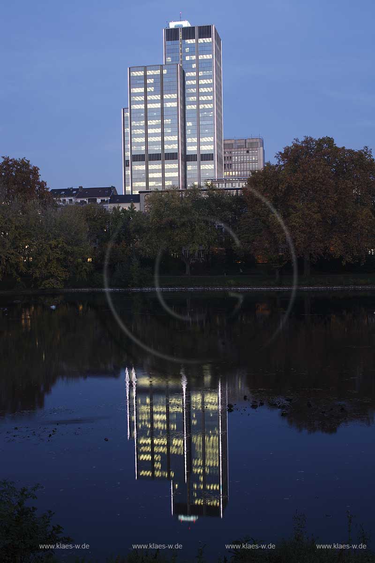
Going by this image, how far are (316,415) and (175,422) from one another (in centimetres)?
305

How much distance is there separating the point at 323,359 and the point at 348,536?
1150cm

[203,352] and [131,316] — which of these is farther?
[131,316]

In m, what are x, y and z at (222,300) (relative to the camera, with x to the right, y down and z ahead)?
(2.96, 1.63, 46.06)

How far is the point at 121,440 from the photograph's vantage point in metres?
10.7

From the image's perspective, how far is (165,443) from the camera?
34.5 feet

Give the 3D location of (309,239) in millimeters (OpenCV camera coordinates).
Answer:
(13218, -4491, 59594)

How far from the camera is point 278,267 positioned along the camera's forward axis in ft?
214

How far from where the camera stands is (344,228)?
60125 mm

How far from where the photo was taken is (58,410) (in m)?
12.9

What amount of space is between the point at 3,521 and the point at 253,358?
1304cm

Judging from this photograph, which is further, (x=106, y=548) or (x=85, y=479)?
(x=85, y=479)

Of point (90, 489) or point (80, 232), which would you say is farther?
point (80, 232)

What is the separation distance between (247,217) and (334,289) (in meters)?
17.7

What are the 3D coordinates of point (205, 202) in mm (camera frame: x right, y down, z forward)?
(2584, -11307, 78812)

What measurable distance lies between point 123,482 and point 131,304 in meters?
34.4

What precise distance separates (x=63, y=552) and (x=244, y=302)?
1474 inches

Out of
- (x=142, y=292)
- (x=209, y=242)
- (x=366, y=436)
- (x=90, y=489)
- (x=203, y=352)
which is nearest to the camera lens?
(x=90, y=489)

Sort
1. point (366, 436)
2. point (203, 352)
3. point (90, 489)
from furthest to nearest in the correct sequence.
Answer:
point (203, 352), point (366, 436), point (90, 489)

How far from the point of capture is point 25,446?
34.0 feet

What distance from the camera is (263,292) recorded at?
185ft

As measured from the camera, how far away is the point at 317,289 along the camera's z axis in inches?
2282

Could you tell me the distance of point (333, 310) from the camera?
35.0 m
